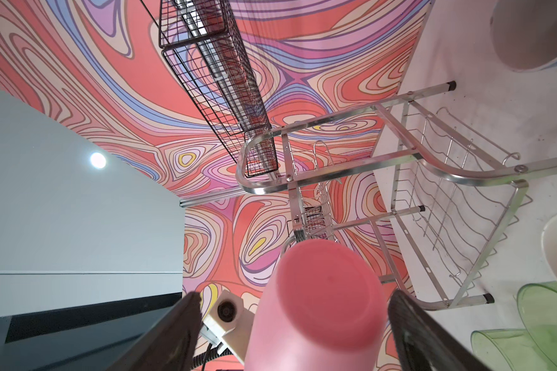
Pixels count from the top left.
Of the two ends of the x-interval covering the opaque pink tumbler at x=321, y=316 and the blue mug at x=542, y=30, which, right or left, is set by the opaque pink tumbler at x=321, y=316?
left

If the photo were cut vertically halfway between the opaque pink tumbler at x=321, y=316 and the blue mug at x=542, y=30, would the opaque pink tumbler at x=321, y=316 be on the left or right piece?
left

